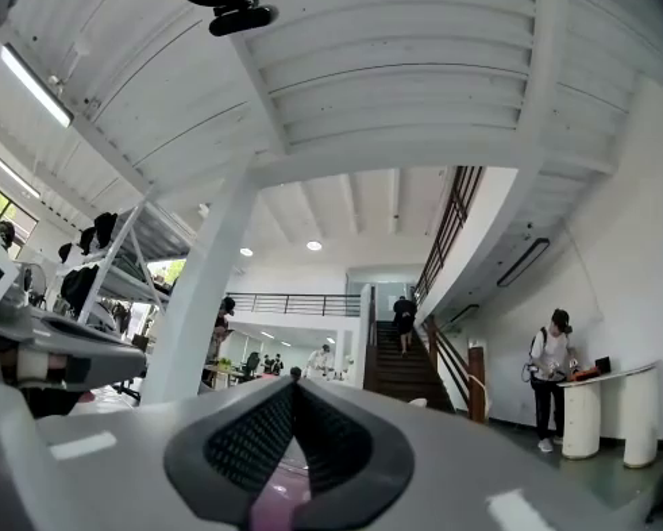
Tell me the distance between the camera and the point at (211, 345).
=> 2.17 m
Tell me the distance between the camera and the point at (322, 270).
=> 7.50 m
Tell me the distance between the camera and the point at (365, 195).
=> 6.18 m
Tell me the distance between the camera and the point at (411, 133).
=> 1.37 m
